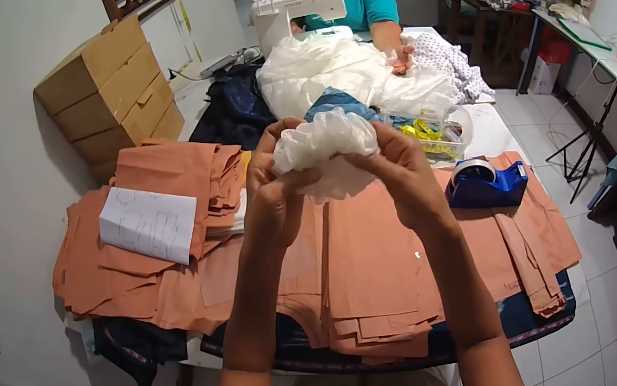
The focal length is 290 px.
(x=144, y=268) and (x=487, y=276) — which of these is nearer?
(x=487, y=276)

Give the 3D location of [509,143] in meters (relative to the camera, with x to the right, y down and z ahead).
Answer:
(0.504, -0.118, 0.580)

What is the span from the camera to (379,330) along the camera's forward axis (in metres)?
0.39

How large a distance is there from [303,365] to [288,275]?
6.44 inches

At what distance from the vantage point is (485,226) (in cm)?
47.2

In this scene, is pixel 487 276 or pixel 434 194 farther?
pixel 487 276

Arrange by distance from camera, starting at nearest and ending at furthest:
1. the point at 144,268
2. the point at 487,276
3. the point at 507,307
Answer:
1. the point at 507,307
2. the point at 487,276
3. the point at 144,268

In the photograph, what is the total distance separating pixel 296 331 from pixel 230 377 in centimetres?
14.2

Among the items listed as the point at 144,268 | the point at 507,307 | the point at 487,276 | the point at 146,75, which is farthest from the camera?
the point at 146,75

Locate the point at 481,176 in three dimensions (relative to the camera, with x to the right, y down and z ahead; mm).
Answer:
(322, -26, 461)

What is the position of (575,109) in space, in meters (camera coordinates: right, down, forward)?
(1.848, -0.547, 1.247)

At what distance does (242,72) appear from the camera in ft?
2.76

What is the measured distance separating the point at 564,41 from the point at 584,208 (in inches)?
47.37

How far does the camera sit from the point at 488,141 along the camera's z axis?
59.2 centimetres

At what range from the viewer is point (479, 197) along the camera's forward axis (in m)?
0.48

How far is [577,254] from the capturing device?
366 mm

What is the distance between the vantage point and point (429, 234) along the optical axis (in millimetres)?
268

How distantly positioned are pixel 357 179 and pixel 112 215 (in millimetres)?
498

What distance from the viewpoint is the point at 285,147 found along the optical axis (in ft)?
0.84

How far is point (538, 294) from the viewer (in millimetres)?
349

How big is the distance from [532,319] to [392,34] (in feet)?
3.16

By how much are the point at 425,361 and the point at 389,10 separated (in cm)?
113.3

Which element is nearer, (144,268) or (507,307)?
(507,307)
